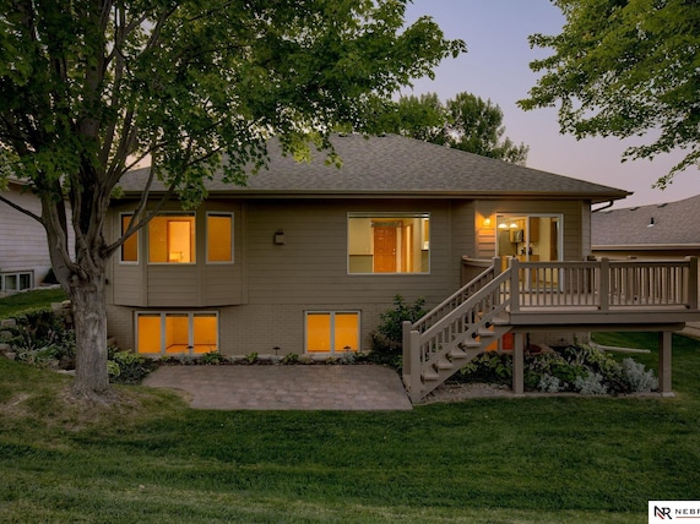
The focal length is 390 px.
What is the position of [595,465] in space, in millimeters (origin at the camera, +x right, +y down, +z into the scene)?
(3078, 2564, 4987)

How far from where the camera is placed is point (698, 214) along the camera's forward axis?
15400 mm

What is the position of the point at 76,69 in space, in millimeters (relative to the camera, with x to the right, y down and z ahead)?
(-4560, -3220, 6488)

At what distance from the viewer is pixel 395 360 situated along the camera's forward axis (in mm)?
9251

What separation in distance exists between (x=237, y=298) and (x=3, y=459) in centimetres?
556

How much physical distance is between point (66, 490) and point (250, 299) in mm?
6420

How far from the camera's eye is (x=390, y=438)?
5.58 metres

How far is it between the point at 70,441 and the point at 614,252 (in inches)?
770

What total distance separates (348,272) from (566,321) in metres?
4.94

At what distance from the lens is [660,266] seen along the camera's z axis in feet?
24.9

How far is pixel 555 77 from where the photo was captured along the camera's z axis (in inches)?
454

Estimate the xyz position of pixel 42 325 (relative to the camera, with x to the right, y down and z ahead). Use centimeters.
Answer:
(-697, 143, 881)

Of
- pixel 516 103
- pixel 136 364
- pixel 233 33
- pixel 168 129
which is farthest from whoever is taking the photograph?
pixel 516 103

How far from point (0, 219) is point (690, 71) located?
2089 centimetres

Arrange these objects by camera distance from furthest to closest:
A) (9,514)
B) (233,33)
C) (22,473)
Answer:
(233,33) > (22,473) > (9,514)

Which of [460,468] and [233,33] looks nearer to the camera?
[460,468]

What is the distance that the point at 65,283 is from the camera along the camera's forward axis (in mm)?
6015

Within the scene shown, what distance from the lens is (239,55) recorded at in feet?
23.2

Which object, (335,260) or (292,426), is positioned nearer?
(292,426)

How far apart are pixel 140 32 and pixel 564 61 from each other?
37.2 feet

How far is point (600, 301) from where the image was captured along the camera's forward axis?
24.6ft

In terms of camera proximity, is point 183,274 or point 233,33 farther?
point 183,274

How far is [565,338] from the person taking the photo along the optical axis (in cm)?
1021
